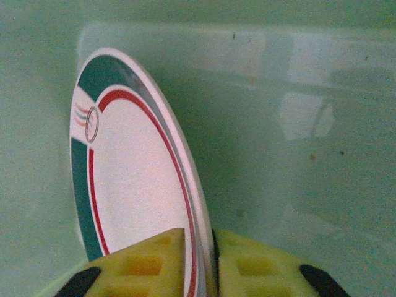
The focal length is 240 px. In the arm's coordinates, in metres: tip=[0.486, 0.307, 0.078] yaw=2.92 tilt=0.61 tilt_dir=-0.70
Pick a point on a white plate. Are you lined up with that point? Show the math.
White plate: at (133, 179)
Going straight down, the gripper lands at: (250, 193)
Gap right in the image ≈ -0.071 m
Gap up in the image ≈ 0.004 m
Image right, in the arm's axes = (cos(yaw), sin(yaw)) = (cos(2.92), sin(2.92)) = (-0.976, 0.220)
Image up, in the arm's axes = (-sin(yaw), cos(yaw)) = (-0.220, -0.976)
Move = gap right · image right + gap up · image up = -0.071 · (-0.976, 0.220) + 0.004 · (-0.220, -0.976) = (0.068, -0.020) m
Target = tip + move = (0.486, 0.307) + (0.068, -0.020) = (0.554, 0.287) m
Distance to move = √(0.068² + (-0.020)²) = 0.071 m
Lined up (within 0.02 m)? 0.071 ≥ 0.02, so no
